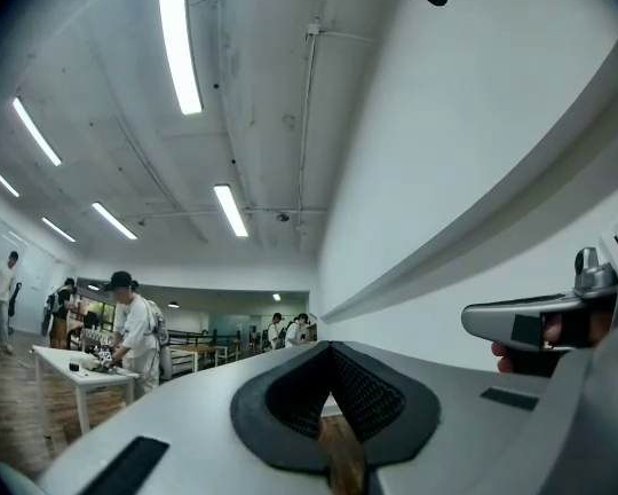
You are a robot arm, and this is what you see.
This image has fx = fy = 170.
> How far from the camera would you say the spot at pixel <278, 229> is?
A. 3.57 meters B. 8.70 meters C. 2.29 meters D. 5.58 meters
A
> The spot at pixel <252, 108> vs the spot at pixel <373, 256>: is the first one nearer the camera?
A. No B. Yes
A
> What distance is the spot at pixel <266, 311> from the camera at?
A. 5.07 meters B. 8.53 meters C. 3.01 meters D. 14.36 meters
A
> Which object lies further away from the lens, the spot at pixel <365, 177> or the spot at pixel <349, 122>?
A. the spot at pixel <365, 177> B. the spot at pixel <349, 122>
B
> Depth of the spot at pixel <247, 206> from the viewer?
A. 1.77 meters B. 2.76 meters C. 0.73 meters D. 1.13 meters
B
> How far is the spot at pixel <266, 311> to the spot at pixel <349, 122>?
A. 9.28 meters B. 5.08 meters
B
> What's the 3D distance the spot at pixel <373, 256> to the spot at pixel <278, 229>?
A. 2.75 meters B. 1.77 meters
A
